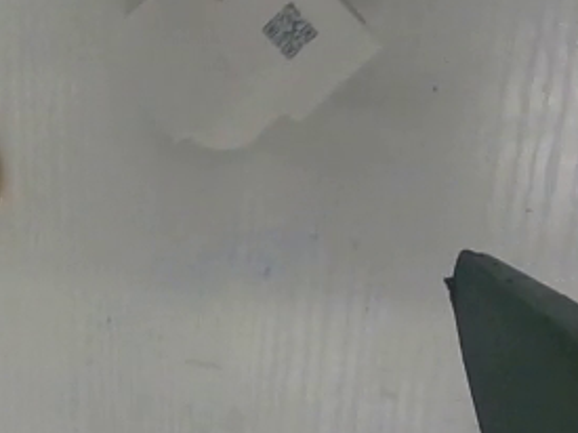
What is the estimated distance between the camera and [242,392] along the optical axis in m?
0.259

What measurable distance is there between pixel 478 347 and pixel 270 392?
12.9 centimetres

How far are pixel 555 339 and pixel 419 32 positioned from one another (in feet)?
0.449

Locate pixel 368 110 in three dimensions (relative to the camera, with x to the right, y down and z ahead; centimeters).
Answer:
(2.2, -3.0, 23.4)

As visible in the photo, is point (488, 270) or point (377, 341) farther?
point (377, 341)

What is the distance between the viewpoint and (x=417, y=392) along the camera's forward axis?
0.254 metres

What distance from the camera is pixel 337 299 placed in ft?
0.817

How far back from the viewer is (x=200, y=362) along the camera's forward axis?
25.9 centimetres

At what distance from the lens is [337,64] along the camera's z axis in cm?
20.1

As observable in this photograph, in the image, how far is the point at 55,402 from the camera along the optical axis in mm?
267

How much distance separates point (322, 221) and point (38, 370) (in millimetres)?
106

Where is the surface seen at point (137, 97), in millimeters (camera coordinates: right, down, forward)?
(-45, -35, 239)

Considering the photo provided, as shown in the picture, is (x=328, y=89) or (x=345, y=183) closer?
(x=328, y=89)

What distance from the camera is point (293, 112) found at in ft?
0.772

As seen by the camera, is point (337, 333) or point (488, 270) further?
point (337, 333)

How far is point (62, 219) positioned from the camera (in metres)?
0.251

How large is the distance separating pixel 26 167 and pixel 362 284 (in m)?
0.109

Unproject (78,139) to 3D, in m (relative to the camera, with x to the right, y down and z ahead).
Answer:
(-0.064, -0.023, 0.245)

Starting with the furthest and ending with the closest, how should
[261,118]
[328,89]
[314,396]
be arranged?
[314,396] > [261,118] > [328,89]

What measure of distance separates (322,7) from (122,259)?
10.5cm

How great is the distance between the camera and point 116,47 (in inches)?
9.30

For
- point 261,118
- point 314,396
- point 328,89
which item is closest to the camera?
point 328,89

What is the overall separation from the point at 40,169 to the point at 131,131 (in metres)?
0.032
